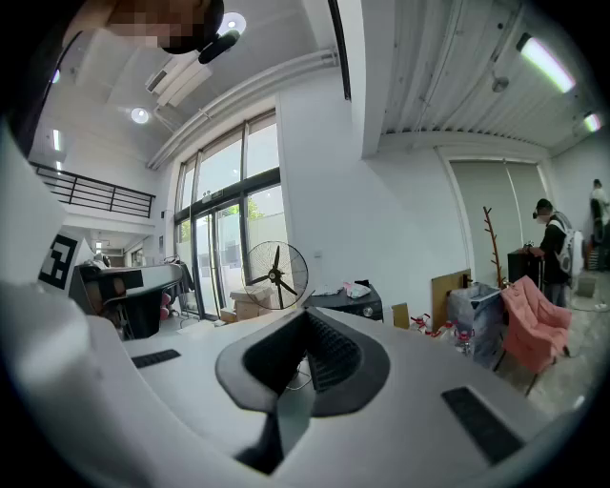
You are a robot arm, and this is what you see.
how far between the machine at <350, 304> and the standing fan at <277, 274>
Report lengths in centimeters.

Roughly 108.1 cm.

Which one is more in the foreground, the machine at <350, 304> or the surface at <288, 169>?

The machine at <350, 304> is the nearer one.

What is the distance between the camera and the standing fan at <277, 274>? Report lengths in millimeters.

It's 1834 mm away.

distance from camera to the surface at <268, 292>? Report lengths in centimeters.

230.8 cm, roughly.

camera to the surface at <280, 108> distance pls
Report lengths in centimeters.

Looks like 237.7 cm.

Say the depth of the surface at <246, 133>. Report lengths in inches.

Approximately 122.3 in.

